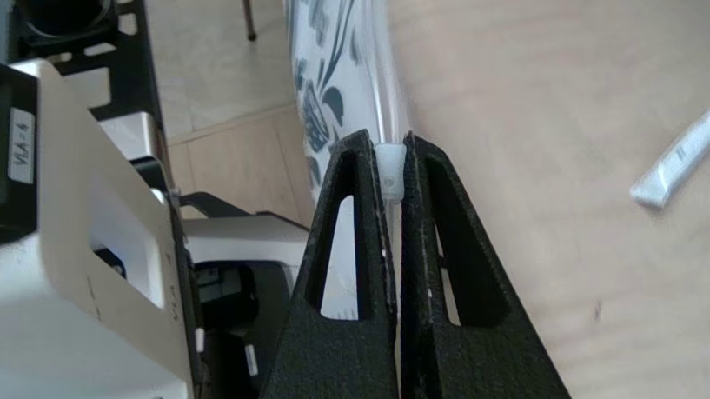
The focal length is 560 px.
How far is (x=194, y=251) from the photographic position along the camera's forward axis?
2.894 ft

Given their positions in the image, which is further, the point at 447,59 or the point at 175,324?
the point at 175,324

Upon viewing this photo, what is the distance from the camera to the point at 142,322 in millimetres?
370

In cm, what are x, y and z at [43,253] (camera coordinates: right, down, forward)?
(-14.0, 2.4, 24.7)

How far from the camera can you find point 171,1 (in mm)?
1514

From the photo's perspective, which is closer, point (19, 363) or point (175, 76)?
point (19, 363)

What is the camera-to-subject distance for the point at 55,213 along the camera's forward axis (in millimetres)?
267

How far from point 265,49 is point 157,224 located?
1.010 m

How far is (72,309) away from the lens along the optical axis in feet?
0.886

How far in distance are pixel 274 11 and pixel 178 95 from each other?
0.338m

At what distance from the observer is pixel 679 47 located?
350 millimetres

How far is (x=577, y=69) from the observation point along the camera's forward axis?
1.141 ft

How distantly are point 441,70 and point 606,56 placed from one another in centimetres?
10.3

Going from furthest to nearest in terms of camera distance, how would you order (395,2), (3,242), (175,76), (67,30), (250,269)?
(175,76)
(250,269)
(67,30)
(395,2)
(3,242)

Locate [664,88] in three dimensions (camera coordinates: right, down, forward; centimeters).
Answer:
(18.7, -6.7, 33.9)

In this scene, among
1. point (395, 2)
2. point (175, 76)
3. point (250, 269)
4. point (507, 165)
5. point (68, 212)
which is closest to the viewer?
point (68, 212)

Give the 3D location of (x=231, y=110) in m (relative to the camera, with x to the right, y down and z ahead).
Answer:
(-0.298, -0.213, 1.330)

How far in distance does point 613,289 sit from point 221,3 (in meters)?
1.417

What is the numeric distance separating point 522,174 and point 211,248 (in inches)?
25.80

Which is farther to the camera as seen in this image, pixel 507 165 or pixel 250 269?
pixel 250 269

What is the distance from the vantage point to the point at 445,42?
36.6 cm

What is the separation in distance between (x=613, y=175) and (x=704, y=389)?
0.377 feet

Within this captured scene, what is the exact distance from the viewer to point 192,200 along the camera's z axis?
0.958 metres
